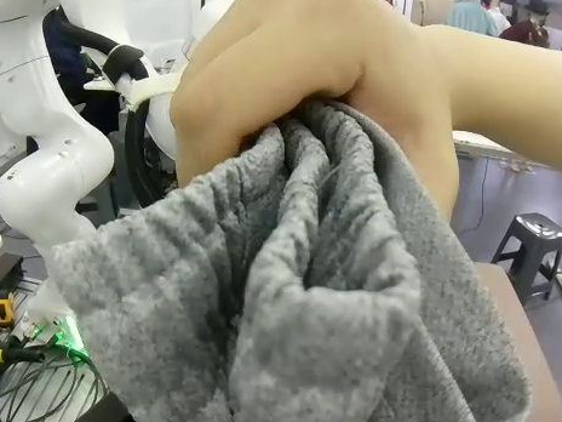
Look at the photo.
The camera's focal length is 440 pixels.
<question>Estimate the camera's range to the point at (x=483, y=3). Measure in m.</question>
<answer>Maybe 3.593m.</answer>
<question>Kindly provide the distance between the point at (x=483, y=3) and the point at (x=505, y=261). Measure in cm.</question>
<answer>Straight line: 271.2cm.</answer>
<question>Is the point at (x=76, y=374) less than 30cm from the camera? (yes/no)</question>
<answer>No</answer>
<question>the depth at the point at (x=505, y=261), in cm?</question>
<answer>The camera is 229.2cm from the point at (x=505, y=261).</answer>
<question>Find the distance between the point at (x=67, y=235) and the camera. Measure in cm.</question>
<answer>Around 65.1cm.</answer>
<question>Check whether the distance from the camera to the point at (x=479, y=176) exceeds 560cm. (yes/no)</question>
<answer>No</answer>
